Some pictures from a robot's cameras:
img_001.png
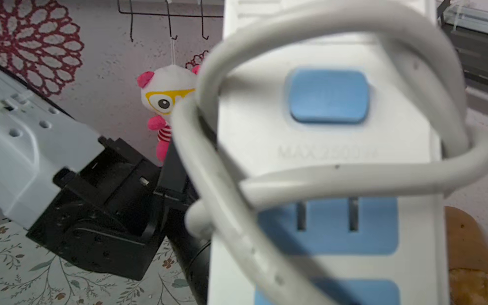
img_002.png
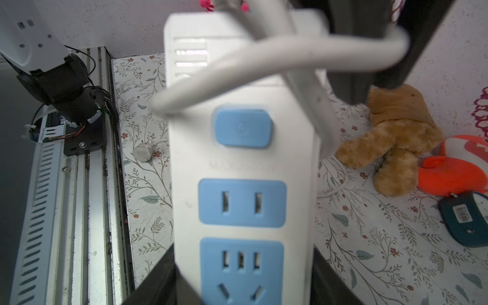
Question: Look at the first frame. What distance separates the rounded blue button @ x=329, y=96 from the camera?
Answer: 7.7 cm

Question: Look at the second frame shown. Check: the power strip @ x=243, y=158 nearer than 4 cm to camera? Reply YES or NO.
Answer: NO

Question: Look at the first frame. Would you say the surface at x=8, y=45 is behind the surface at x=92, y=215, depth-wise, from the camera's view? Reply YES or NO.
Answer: YES

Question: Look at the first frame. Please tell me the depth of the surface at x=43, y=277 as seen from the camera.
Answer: 60.5 cm

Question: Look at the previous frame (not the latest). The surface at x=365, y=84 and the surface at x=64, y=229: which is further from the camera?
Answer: The surface at x=64, y=229

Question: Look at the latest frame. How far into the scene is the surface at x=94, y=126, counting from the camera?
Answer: 38.0 cm

